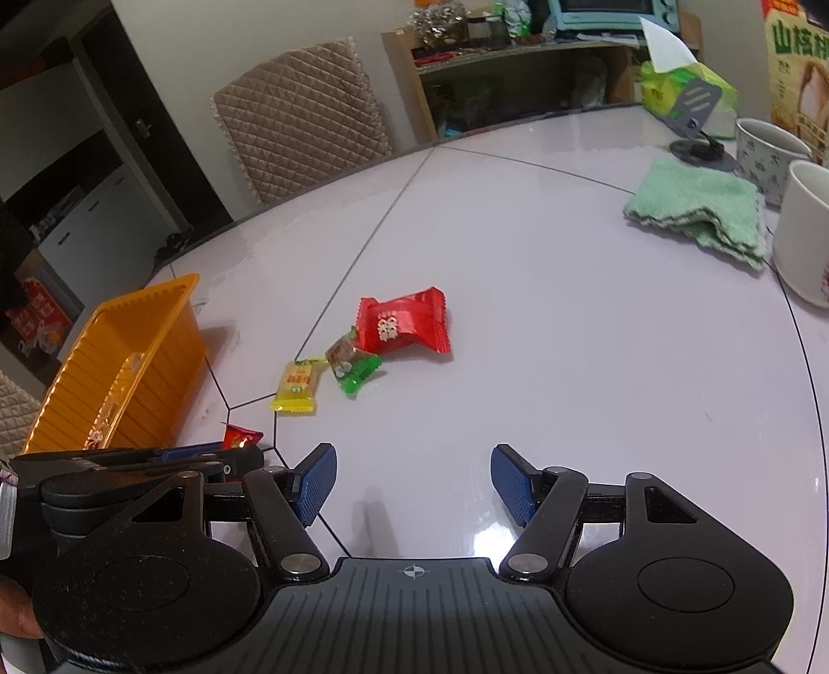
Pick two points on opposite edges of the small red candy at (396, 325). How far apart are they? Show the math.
True size: about 5.9 cm
Opposite edges: (357, 330), (445, 319)
Apparent size = sqrt((445 - 357)^2 + (330 - 319)^2) = 89 px
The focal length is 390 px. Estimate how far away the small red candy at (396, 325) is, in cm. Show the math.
Distance = focal length * true size / apparent size = 390 * 5.9 / 89 = 25.9 cm
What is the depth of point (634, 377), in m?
0.196
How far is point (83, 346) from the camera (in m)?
0.321
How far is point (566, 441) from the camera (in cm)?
18.8
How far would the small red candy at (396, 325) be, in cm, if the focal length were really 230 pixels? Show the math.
Distance = focal length * true size / apparent size = 230 * 5.9 / 89 = 15.2 cm
